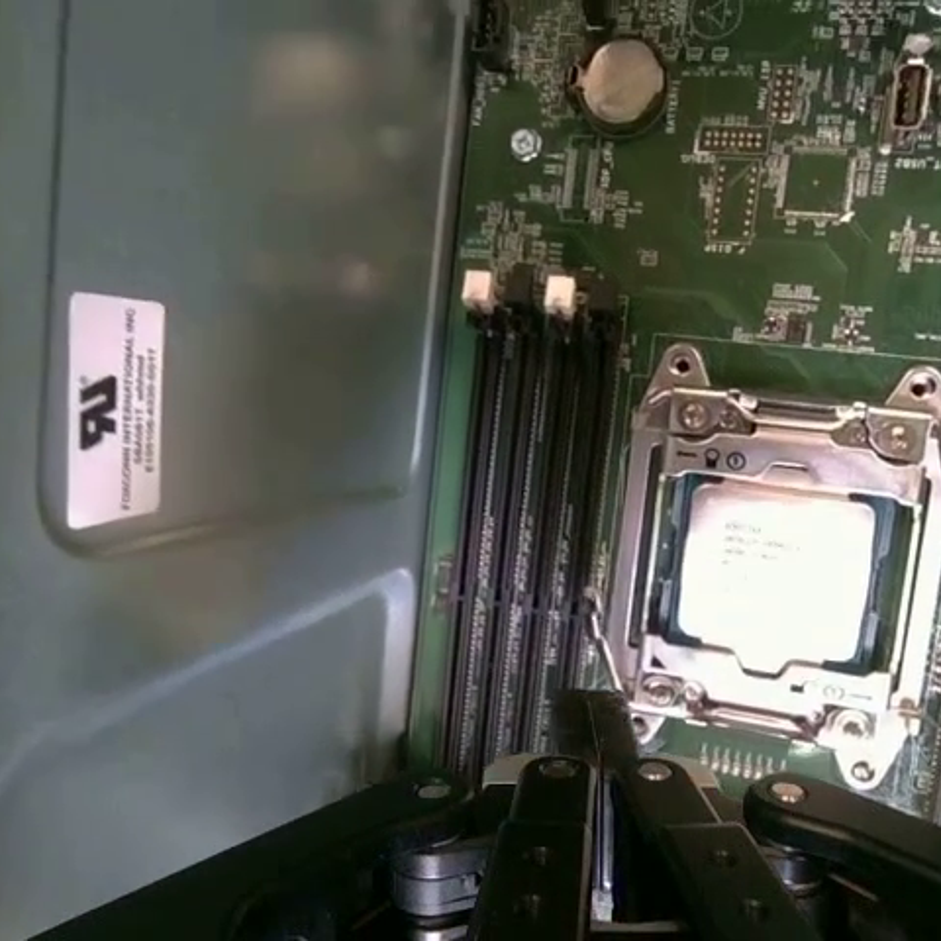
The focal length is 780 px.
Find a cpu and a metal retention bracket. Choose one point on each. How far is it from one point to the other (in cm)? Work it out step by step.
Cpu: pixel (777, 569), depth ≈ 18.4 cm
Metal retention bracket: pixel (687, 422), depth ≈ 18.8 cm
Difference across the image ≈ 4.1 cm
Depth difference = 18.8 − 18.4 = 0.4 cm
Total distance = √(difference across the image² + depth difference²) = √(4.1² + 0.4²) = 4.1 cm
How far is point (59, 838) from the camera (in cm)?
10.5
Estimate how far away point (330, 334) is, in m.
0.156
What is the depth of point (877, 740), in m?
0.187
